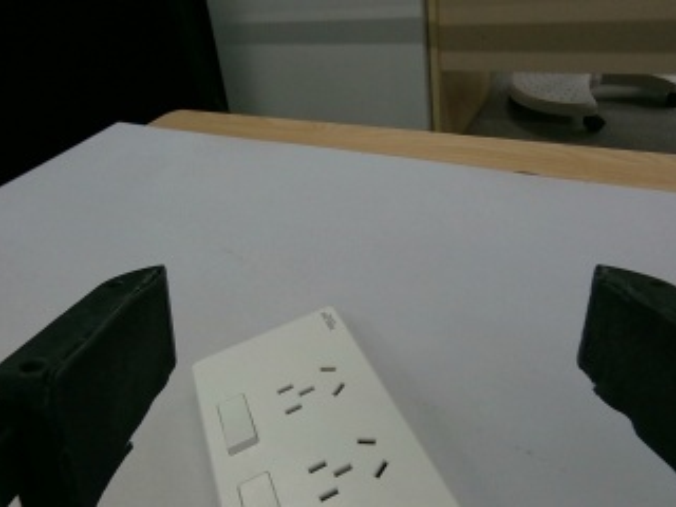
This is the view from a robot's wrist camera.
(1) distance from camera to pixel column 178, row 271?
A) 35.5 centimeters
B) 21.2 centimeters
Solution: A
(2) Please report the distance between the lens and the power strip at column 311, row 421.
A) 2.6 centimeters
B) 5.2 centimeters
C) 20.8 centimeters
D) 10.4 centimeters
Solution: C
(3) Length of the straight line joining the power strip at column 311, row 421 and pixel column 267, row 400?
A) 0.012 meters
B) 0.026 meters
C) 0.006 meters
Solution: B
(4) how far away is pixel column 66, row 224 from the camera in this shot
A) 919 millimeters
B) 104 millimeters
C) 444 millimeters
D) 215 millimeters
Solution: C
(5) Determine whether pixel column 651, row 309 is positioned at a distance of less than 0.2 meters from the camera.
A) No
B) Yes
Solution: B
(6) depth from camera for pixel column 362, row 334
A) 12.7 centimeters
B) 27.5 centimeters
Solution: B
